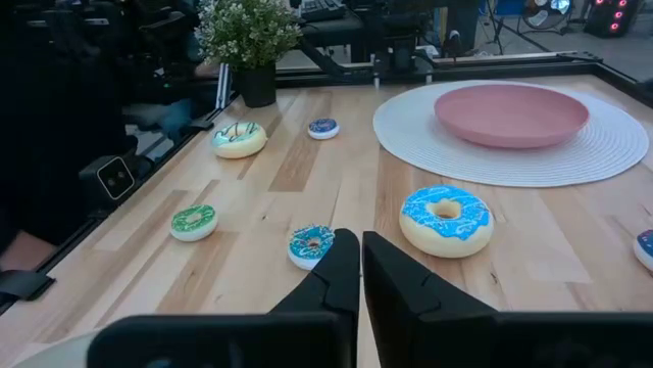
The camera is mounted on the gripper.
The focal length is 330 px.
How far across, left or right, is the blue-iced donut located at column 432, row 221 from the jaws, in meters? Answer: right: 0.080 m
In gripper-forward terms, how far away is the blue donut located at column 461, row 226 from the tips, in meters? Answer: around 0.158 m
What is the remaining forward travel for the fingers to reach the blue-iced donut located at column 432, row 221, in meters? Answer: around 0.166 m
If I wanted my jaws lined up with the blue donut located at column 461, row 226, how far would I slide sideways, in meters? Answer: right: 0.103 m
